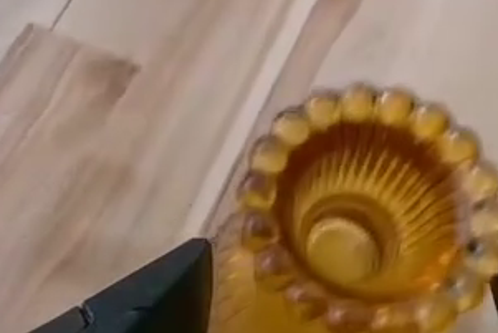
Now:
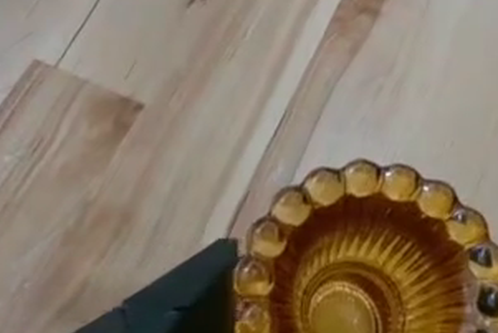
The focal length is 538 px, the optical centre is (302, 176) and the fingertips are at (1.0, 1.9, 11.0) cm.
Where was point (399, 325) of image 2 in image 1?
[395, 253]
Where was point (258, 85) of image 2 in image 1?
[253, 49]
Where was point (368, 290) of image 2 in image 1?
[365, 226]
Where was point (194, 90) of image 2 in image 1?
[189, 53]
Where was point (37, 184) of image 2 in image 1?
[34, 143]
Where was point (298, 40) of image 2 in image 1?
[292, 6]
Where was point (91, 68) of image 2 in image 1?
[87, 32]
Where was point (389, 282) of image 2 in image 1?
[385, 214]
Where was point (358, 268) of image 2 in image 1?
[355, 201]
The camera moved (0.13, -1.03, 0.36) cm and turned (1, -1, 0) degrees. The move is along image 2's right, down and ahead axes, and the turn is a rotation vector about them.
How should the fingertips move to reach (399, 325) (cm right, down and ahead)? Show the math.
In image 1: (395, 253)
Lens distortion: small
Without the rotation = (395, 253) rotated by (-1, 1, 0) degrees = (405, 263)
Disparity in y = 263 - 325 = -62 px
Pixels from centre = 263 - 176 = 87 px
Depth = (focal length × move down - pixels from centre × move ahead) / disparity = (538 × (-1.03) - 87 × 0.36) / (-62) = (-554.14 - 31.32) / (-62) = -585.46 / (-62) = 9.4 cm
Right of the camera = (x - centre x) × depth / focal length = (399 - 302) × 9.4 / 538 = 1.7 cm
Down from the camera = (y - centre y) × depth / focal length = (325 - 176) × 9.4 / 538 = 2.6 cm
Offset = (right, down, depth) - fingertips = (1.7, 2.6, 9.4) - (1.0, 1.9, 11.0) = (0.7, 0.7, -1.6) cm
If I closed now, would that point be between the fingertips? yes
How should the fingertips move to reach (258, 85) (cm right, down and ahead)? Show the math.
In image 1: (253, 49)
Lens distortion: small
Without the rotation = (253, 49) rotated by (-1, 1, 0) degrees = (263, 59)
Disparity in y = 59 - 85 = -26 px
Pixels from centre = 59 - 176 = -117 px
Depth = (focal length × move down - pixels from centre × move ahead) / disparity = (538 × (-1.03) - (-117) × 0.36) / (-26) = (-554.14 - (-42.12)) / (-26) = -512.02 / (-26) = 19.7 cm
Right of the camera = (x - centre x) × depth / focal length = (258 - 302) × 19.7 / 538 = -1.6 cm
Down from the camera = (y - centre y) × depth / focal length = (85 - 176) × 19.7 / 538 = -3.3 cm
Offset = (right, down, depth) - fingertips = (-1.6, -3.3, 19.7) - (1.0, 1.9, 11.0) = (-2.6, -5.2, 8.7) cm
If I closed now, would that point be between the fingertips? no
